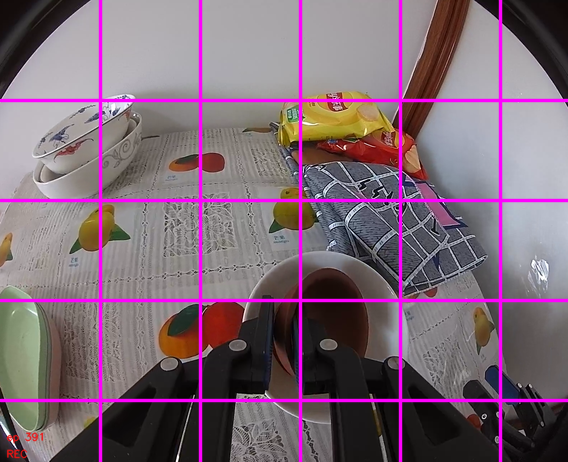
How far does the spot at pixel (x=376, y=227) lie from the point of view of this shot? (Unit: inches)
7.8 inches.
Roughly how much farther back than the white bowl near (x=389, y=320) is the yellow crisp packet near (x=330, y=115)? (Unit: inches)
6.5 inches.
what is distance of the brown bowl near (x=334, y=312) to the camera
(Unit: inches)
4.8 inches.
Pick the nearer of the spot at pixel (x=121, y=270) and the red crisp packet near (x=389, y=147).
The spot at pixel (x=121, y=270).
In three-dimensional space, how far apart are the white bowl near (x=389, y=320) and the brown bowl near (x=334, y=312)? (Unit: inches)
2.5 inches.
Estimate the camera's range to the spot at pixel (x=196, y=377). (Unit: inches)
2.3 inches.
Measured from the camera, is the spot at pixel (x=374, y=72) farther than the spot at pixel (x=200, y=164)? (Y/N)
Y.
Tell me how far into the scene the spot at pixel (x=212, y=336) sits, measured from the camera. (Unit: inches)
6.4 inches.
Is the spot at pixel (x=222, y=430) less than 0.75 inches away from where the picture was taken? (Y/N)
N.
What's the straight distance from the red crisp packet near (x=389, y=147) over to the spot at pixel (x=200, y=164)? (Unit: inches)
12.3 inches.
